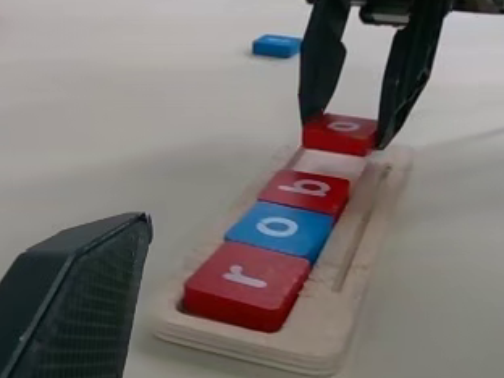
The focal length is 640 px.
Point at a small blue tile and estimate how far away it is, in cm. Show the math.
Position in the image: (278, 228)
Edge pixels: (241, 218), (325, 240)
Span in pixels = sqrt((325 - 241)^2 + (240 - 218)^2) = 87 px
True span: about 3.2 cm
Distance = focal length * true span / span in pixels = 640 * 3.2 / 87 = 23.5 cm
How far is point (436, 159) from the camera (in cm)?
30.3
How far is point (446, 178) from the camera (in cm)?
29.0
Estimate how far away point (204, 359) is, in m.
0.185
